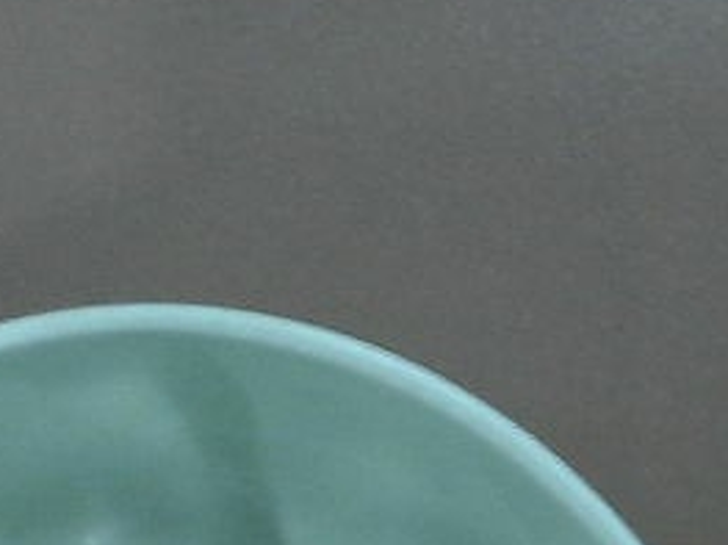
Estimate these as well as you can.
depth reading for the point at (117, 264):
20.5 centimeters
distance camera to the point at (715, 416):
18.3 centimeters
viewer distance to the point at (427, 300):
19.4 centimeters
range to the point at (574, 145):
19.0 centimeters
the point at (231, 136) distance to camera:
20.2 centimeters
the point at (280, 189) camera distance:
20.0 centimeters
